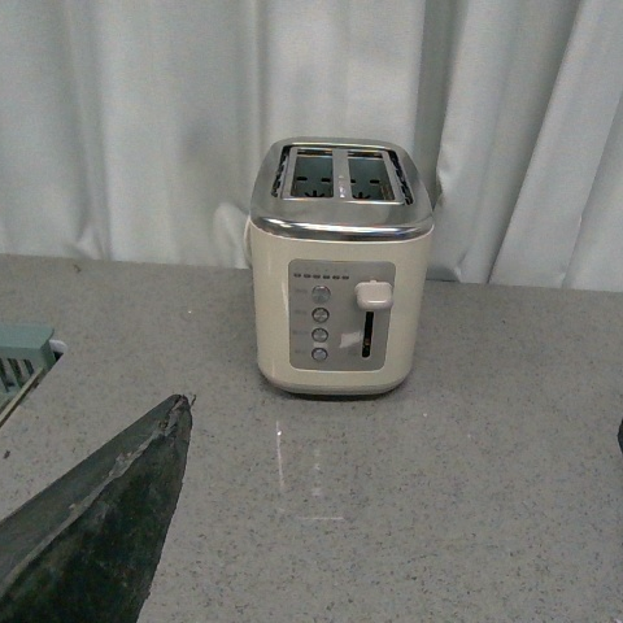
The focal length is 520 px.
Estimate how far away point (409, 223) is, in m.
0.400
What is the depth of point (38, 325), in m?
0.580
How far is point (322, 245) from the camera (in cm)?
39.3
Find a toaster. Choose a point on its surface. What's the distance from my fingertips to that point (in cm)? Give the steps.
Where the fingertips would meet: at (404, 413), depth: about 10.2 cm
Toaster: at (340, 227), depth: about 38.8 cm
Ahead = object depth - fingertip depth = 38.8 - 10.2 = 28.6 cm
Right of the fingertips: about -1.9 cm
Down from the fingertips: about -8.7 cm
Distance = sqrt(ahead^2 + right^2 + down^2) = sqrt(28.6^2 + (-1.9)^2 + (-8.7)^2) = 30.0 cm
